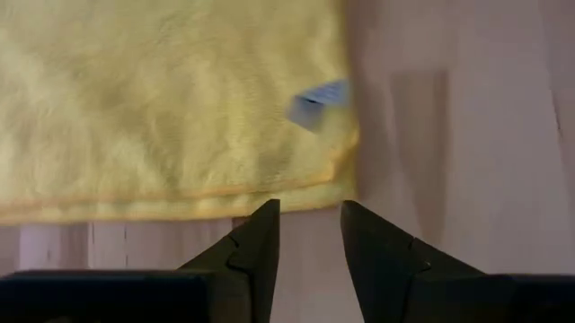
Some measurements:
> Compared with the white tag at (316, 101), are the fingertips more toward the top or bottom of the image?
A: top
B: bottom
B: bottom
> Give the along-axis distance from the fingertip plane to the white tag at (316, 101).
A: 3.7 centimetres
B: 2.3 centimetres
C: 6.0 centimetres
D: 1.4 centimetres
C: 6.0 centimetres
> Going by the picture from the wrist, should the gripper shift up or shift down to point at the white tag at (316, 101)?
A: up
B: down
A: up
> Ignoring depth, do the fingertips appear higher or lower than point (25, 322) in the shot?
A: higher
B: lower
A: higher
